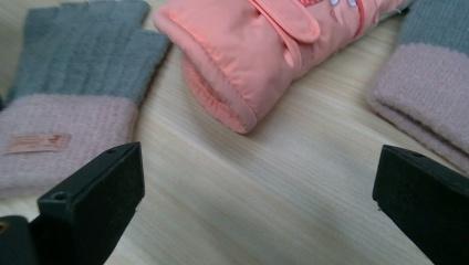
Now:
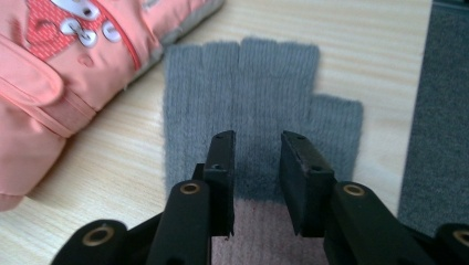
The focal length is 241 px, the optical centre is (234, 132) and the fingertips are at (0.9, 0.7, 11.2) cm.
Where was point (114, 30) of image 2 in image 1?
out of view
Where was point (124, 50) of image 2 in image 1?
[358, 16]
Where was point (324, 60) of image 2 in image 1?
out of view
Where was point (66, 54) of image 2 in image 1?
[321, 6]
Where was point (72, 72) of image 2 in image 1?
[324, 22]
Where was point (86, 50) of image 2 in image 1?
[332, 7]
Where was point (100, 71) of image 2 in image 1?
[341, 28]
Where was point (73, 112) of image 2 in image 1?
[311, 58]
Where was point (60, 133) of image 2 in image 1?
[295, 73]
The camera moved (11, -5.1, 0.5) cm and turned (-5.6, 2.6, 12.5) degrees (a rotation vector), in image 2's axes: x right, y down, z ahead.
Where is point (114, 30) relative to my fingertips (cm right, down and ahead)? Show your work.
Match in image 1: out of view, so can't triangulate
Depth by eye ≈ 13.1 cm
Right of the camera = (x - centre x) * depth / focal length = (114 - 234) * 13.1 / 241 = -6.5 cm
Down from the camera = (y - centre y) * depth / focal length = (30 - 132) * 13.1 / 241 = -5.5 cm
From the fingertips = (right, down, depth) - fingertips = (-6.5, -5.5, 13.1) - (0.9, 0.7, 11.2) = (-7.4, -6.2, 1.9) cm
Between the fingers? no
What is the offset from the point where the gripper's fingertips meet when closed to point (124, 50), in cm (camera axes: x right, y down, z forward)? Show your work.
Match in image 1: (358, 16)
Lens distortion: small
With the camera's turn undone = (358, 16) rotated by (5.6, -2.6, -12.5) degrees = (320, -36)
Parallax in x = 320 - 124 = 196 px
Pixels from centre = 320 - 234 = 86 px
Depth = (focal length * move right - pixels from centre * move ahead) / parallax = (241 * 11 - 86 * 0.5) / 196 = (2651 - 43) / 196 = 2608 / 196 = 13.3 cm
Right of the camera = (x - centre x) * depth / focal length = (124 - 234) * 13.3 / 241 = -6.1 cm
Down from the camera = (y - centre y) * depth / focal length = (50 - 132) * 13.3 / 241 = -4.5 cm
From the fingertips = (right, down, depth) - fingertips = (-6.1, -4.5, 13.3) - (0.9, 0.7, 11.2) = (-7.0, -5.2, 2.1) cm
Between the fingers? no
